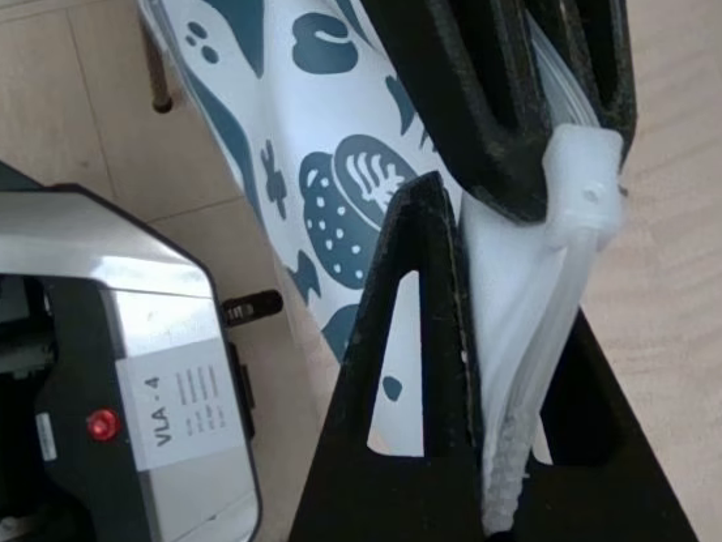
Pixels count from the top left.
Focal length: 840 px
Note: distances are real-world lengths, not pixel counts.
Operator: Compute the norm of the vector from point [653, 321] to point [69, 362].
Robot: about 64.8 centimetres
Operator: Is point [653, 321] further away from the camera than point [105, 21]? Return a boolean.
Robot: false
Operator: Give me the range from the camera to point [149, 510].
Robot: about 79.7 centimetres
Operator: what is distance of point [84, 284] to the camera
Robot: about 82.7 centimetres
Operator: Give the depth of point [645, 252] relative to the camera.
Robot: about 30.4 centimetres
Operator: Given 110 centimetres, is point [4, 506] nearer the camera than that? Return a boolean.
Robot: true
Operator: Is the separation between point [69, 362] and the camera under 100 centimetres? Return a boolean.
Robot: true
